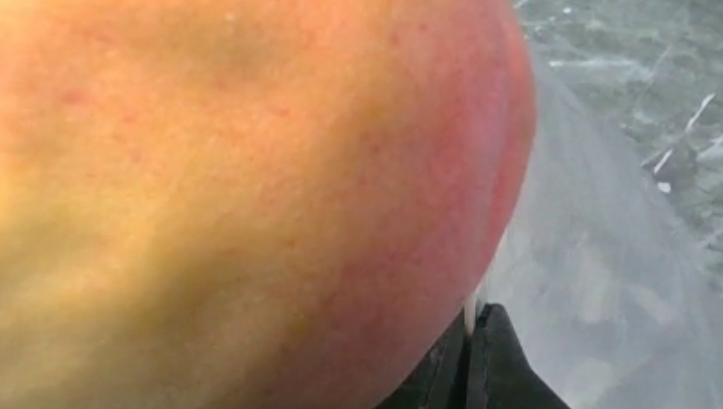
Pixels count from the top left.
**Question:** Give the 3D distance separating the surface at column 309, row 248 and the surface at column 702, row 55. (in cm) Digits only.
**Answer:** 41.2

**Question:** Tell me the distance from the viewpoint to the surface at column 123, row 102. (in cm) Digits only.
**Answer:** 5.2

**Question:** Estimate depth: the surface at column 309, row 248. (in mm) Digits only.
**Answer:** 58

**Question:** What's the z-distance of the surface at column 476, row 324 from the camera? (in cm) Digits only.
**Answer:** 12.7

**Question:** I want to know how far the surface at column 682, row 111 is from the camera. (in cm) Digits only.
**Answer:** 40.2

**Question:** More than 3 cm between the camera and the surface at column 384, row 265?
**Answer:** Yes.

